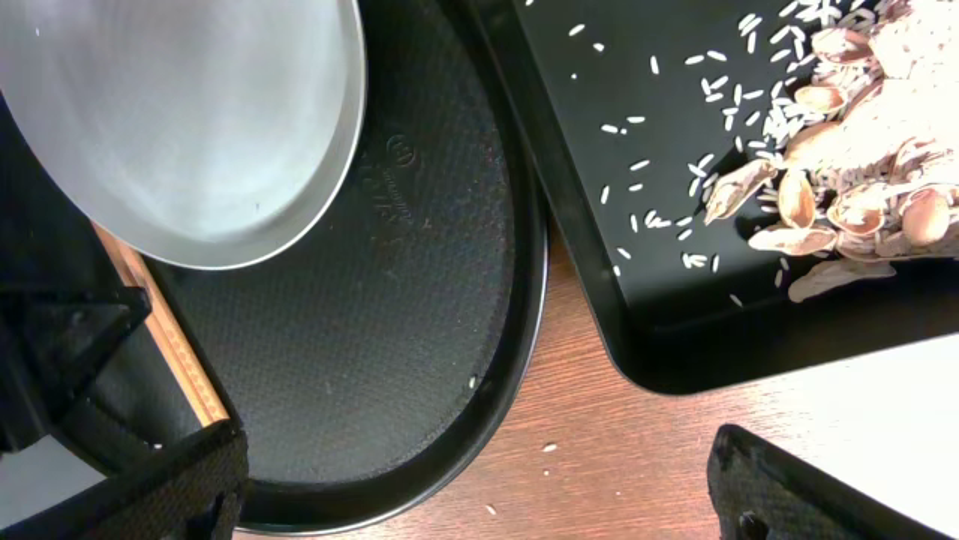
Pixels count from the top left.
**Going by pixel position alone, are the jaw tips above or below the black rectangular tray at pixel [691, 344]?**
In the picture, the jaw tips are below the black rectangular tray at pixel [691, 344].

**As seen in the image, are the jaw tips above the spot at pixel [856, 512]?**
Yes.

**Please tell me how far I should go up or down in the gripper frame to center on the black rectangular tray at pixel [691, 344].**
Go 4.4 centimeters down.

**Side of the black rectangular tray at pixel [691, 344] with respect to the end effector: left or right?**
I'd say right.

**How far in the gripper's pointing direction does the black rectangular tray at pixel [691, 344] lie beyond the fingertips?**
It's 10.3 centimeters.

